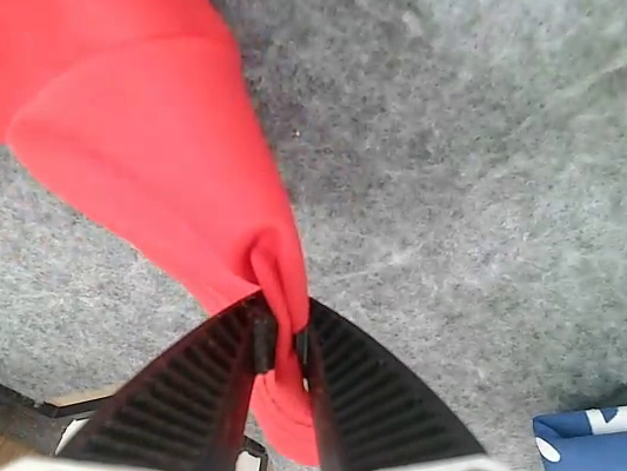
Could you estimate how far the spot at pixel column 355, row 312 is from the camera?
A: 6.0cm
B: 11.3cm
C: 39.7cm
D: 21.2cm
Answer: D
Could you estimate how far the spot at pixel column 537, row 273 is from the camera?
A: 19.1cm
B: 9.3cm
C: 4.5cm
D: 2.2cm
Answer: A
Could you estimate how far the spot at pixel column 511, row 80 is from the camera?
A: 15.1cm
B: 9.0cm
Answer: A
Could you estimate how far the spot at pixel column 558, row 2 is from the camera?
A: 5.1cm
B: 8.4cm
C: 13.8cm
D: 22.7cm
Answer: C
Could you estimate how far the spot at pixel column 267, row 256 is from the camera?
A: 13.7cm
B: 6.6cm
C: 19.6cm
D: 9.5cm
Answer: A
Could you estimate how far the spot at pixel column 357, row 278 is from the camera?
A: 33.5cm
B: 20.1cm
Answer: B
